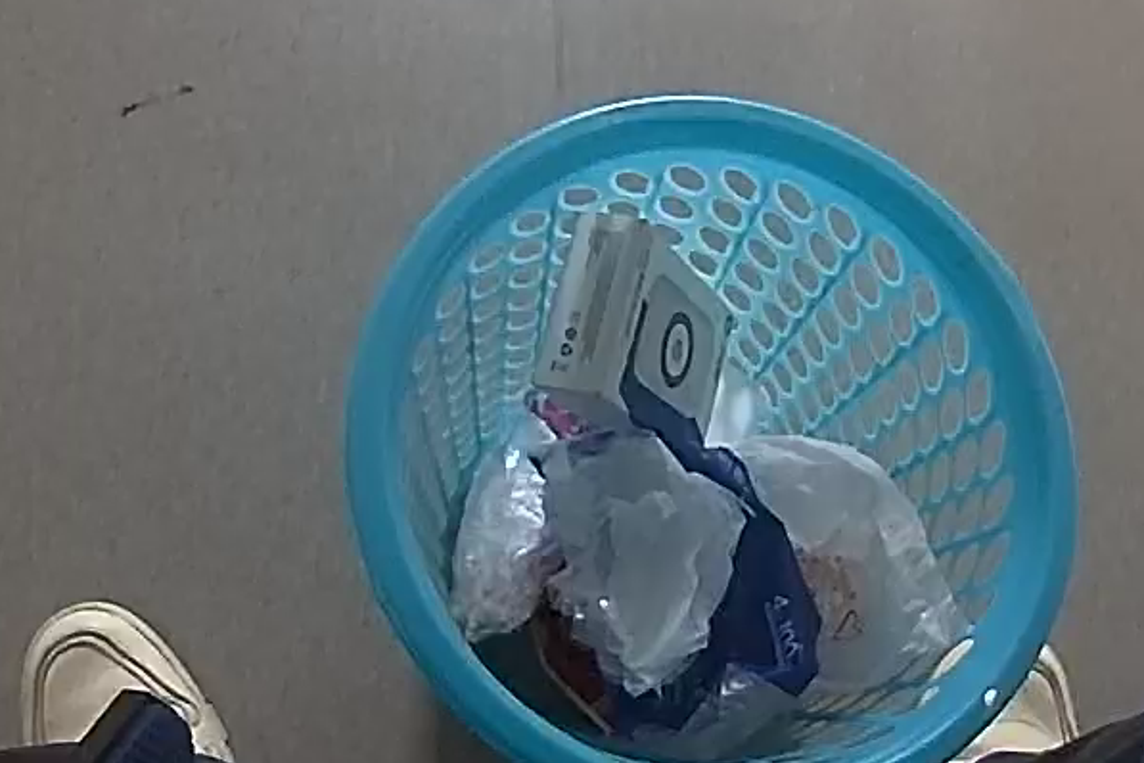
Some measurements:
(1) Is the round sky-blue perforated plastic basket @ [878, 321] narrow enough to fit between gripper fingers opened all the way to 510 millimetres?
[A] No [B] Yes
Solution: B
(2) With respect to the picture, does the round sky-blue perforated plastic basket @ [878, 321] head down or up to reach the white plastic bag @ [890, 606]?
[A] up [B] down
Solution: B
